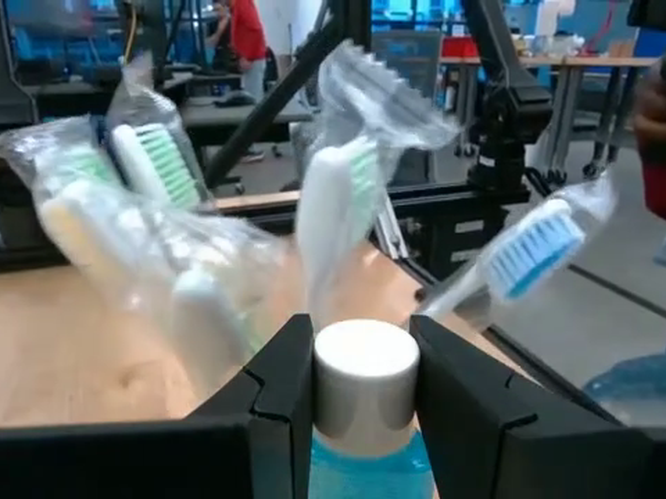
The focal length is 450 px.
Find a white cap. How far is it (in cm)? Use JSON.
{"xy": [365, 348], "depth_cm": 9.2}
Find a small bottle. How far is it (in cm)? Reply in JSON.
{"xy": [368, 448], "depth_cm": 9.1}
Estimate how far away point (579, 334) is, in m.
1.665
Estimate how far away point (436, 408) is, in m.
0.083
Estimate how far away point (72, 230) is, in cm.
11.0
